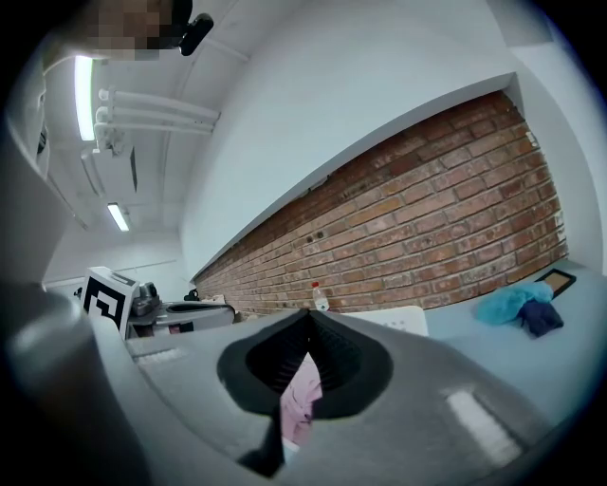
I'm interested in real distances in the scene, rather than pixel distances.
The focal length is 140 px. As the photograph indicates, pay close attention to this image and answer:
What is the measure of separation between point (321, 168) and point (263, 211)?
390 millimetres

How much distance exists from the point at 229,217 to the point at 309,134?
0.850 meters

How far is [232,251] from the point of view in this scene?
136.8 cm

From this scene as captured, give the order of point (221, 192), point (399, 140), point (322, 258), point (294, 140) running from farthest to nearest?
point (221, 192) → point (322, 258) → point (294, 140) → point (399, 140)

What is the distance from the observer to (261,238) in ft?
3.358

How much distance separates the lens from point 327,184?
65.0 cm

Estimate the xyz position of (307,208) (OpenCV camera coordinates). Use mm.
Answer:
(12, -164, 737)

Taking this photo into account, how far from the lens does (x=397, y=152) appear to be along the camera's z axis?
0.444 metres

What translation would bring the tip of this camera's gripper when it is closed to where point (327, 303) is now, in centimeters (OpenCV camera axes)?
(11.5, 25.8, 55.6)

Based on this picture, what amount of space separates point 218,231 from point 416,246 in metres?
1.442

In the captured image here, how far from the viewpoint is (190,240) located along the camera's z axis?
2278 millimetres

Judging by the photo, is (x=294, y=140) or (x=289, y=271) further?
(x=289, y=271)

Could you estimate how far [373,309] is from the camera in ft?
1.882

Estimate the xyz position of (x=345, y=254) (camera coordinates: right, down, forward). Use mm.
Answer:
(182, 69, 636)

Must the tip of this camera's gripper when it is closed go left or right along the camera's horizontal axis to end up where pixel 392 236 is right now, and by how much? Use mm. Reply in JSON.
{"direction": "right", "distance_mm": 341}

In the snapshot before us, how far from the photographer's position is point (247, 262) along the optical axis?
120.2 cm

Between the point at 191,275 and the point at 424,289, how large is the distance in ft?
13.089

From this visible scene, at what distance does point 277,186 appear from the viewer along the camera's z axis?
0.664 m

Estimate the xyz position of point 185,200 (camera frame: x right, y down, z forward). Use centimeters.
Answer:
(-242.6, -78.6, 235.0)

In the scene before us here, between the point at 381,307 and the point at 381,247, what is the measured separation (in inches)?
10.45

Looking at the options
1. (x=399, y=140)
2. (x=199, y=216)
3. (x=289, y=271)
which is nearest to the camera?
(x=399, y=140)

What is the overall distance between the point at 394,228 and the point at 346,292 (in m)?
0.364

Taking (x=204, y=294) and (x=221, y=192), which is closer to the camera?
(x=221, y=192)

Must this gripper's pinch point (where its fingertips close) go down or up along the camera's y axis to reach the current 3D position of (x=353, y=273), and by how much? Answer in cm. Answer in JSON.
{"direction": "down", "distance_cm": 10.2}

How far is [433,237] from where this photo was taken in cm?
41.0

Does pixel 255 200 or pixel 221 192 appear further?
pixel 221 192

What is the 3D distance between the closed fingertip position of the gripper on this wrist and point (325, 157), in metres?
0.532
